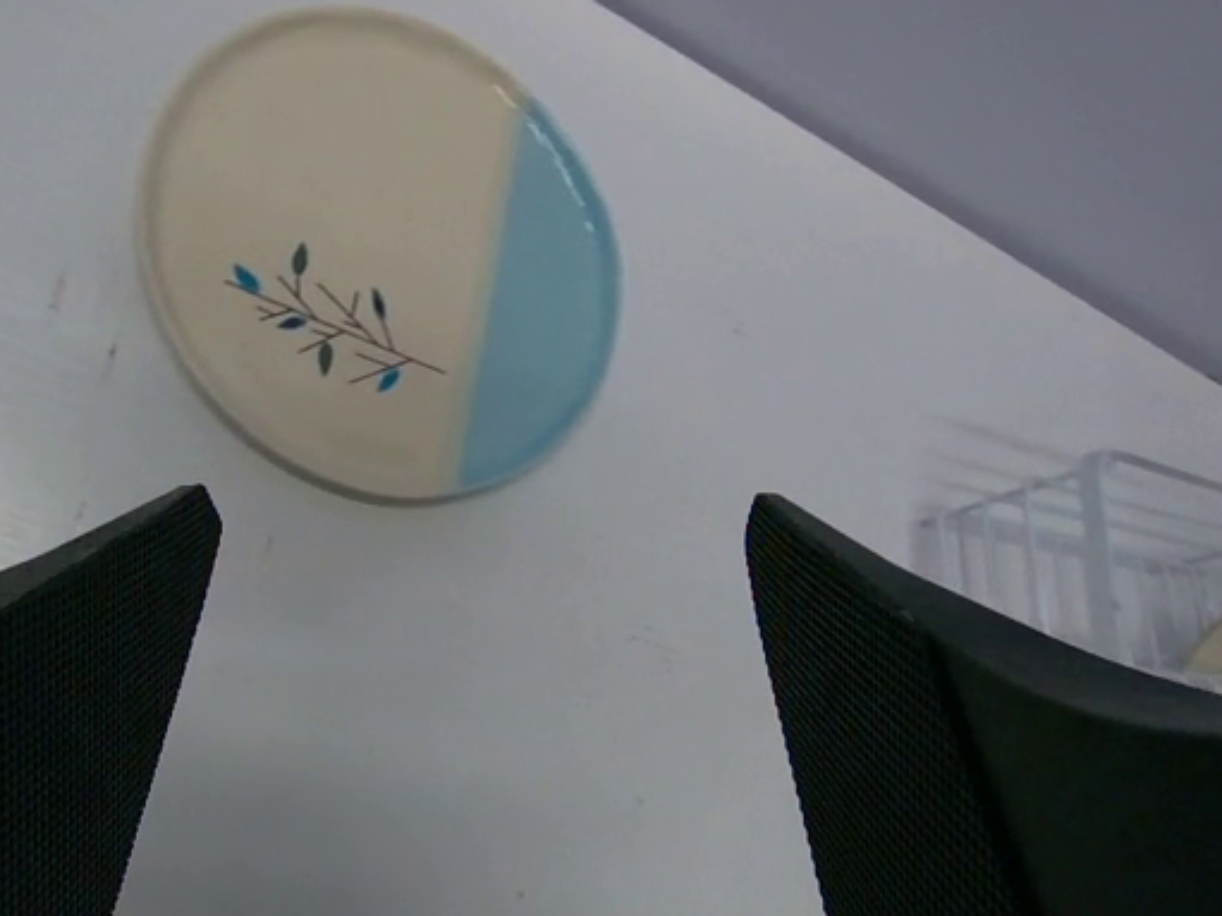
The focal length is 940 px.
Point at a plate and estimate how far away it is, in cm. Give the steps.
Location: (381, 247)
Endpoints: (194, 71), (562, 439)
Span in pixels = √((562 - 194)² + (439 - 71)²) = 520 px
Physical span ≈ 20.9 cm
Distance from the camera = focal length × physical span / span in pixels = 940 × 20.9 / 520 = 37.8 cm
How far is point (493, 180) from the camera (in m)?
0.42
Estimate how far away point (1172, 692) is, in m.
0.07
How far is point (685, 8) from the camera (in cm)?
48.5
